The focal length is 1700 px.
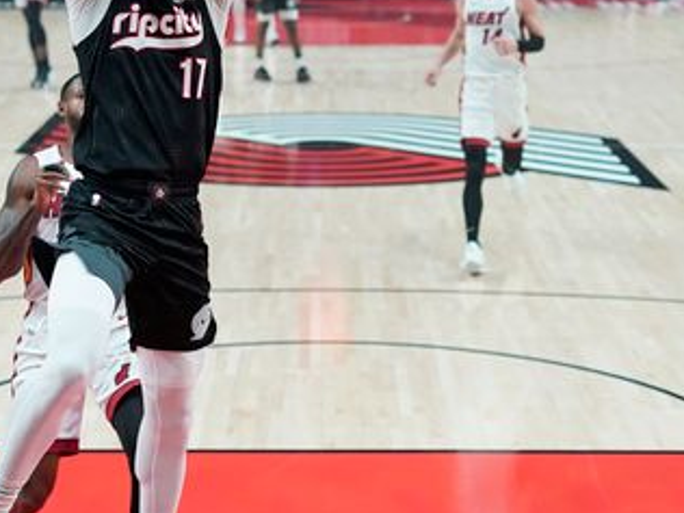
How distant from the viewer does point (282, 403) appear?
6.63m

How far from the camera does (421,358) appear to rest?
7300 millimetres

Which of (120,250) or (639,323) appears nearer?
(120,250)

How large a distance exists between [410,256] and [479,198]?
663 mm

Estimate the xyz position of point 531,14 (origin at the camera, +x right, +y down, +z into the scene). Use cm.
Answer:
(98, -126, 880)

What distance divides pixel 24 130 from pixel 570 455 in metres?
7.82

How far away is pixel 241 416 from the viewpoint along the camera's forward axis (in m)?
6.44

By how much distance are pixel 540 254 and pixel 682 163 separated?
3041 mm

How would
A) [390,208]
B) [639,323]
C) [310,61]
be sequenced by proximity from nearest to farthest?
[639,323]
[390,208]
[310,61]

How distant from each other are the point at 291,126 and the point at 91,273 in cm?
925

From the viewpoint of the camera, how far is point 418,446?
242 inches

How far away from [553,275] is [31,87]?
7.65 m

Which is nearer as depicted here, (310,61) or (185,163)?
(185,163)

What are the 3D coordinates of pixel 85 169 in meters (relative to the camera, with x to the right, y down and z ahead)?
(-0.64, -0.21, 4.19)

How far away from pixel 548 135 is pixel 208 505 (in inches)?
314

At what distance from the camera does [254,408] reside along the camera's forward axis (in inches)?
258

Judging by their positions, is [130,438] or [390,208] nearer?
[130,438]

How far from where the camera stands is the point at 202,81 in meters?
4.20

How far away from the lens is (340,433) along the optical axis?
20.6 ft

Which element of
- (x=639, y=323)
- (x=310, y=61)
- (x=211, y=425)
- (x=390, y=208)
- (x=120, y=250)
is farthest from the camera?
(x=310, y=61)

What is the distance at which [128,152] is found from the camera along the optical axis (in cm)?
413

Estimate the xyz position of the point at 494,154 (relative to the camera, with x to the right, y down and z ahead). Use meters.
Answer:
(1.09, -0.73, 12.20)

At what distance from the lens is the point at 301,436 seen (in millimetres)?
6236
